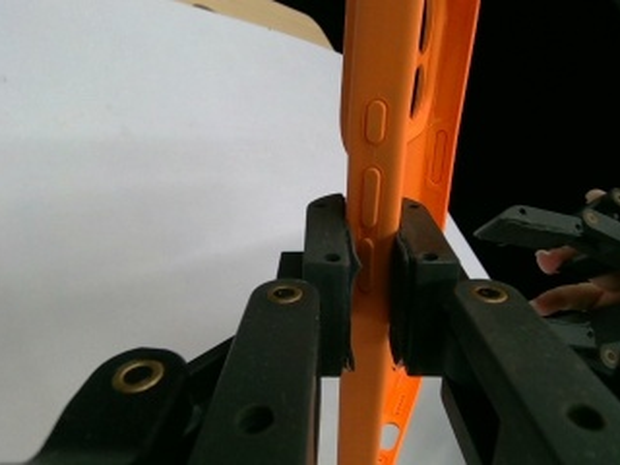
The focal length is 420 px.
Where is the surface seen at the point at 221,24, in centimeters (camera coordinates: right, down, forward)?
(-8.5, -20.3, 41.3)

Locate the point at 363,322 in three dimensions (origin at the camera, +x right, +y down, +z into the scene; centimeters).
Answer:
(1.3, 2.1, 9.7)

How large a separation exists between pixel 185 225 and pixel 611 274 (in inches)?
9.73

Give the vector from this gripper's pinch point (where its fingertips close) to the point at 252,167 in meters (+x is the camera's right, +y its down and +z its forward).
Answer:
(-0.063, -0.059, 0.230)

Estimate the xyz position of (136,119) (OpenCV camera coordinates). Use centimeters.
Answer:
(-11.4, -7.5, 28.4)

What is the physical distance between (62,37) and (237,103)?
0.439 ft

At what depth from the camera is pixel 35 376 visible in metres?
0.18

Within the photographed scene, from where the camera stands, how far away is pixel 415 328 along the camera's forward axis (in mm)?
81

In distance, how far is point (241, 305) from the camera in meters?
0.27

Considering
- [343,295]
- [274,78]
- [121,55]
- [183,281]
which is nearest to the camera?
[343,295]

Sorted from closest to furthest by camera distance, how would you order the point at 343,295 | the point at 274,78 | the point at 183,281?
1. the point at 343,295
2. the point at 183,281
3. the point at 274,78

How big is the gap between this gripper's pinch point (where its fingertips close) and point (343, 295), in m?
0.03

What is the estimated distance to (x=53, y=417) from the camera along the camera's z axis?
0.18m

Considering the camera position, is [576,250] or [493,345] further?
[576,250]

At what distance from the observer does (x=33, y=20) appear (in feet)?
0.87

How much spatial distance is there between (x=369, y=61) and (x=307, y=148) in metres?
0.34

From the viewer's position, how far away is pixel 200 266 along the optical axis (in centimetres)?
26.2

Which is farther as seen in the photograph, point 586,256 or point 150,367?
point 586,256

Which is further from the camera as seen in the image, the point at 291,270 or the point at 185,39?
the point at 185,39

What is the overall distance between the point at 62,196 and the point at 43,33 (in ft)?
0.39

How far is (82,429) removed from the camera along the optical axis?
0.05m

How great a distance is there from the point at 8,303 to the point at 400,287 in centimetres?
17.9

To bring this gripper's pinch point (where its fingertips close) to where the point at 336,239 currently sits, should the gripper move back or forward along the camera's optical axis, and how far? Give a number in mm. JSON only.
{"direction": "back", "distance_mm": 23}

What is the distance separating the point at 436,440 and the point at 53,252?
302mm

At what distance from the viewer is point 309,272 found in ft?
0.26

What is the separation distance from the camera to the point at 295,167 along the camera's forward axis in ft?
1.25

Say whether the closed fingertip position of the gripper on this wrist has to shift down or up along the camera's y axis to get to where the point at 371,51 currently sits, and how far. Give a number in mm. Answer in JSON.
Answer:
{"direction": "up", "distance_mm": 41}
